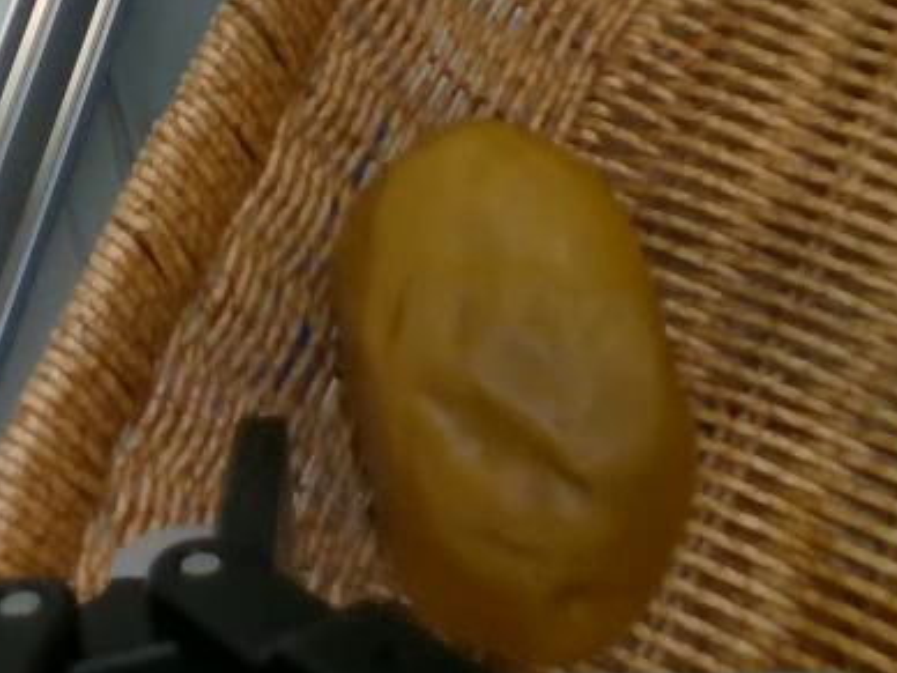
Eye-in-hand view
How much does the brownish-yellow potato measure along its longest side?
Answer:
0.089m
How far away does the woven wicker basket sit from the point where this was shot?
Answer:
0.282m
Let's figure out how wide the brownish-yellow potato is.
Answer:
0.055m
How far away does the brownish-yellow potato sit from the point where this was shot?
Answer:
0.216m
